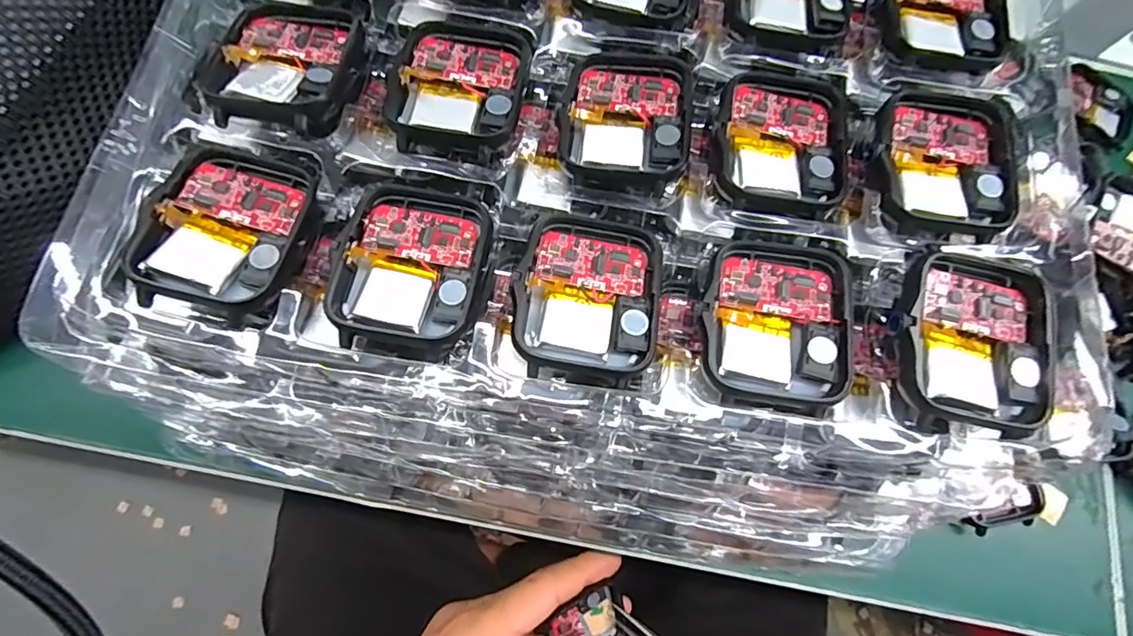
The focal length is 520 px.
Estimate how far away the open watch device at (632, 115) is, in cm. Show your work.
Endpoints: (624, 53), (624, 190)
True size: about 4.1 cm
Size in pixels = 190 - 53 = 137 px
Depth = focal length * true size / size in pixels = 520 * 4.1 / 137 = 15.6 cm
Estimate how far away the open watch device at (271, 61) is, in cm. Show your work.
Endpoints: (197, 70), (366, 69)
True size: about 4.9 cm
Size in pixels = sqrt((366 - 197)^2 + (70 - 69)^2) = 169 px
Depth = focal length * true size / size in pixels = 520 * 4.9 / 169 = 15.1 cm
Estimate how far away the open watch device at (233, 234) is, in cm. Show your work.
Endpoints: (133, 234), (317, 234)
True size: about 4.9 cm
Size in pixels = 317 - 133 = 184 px
Depth = focal length * true size / size in pixels = 520 * 4.9 / 184 = 13.8 cm
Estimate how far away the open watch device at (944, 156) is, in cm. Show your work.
Endpoints: (944, 94), (944, 235)
True size: about 4.2 cm
Size in pixels = 235 - 94 = 141 px
Depth = focal length * true size / size in pixels = 520 * 4.2 / 141 = 15.5 cm
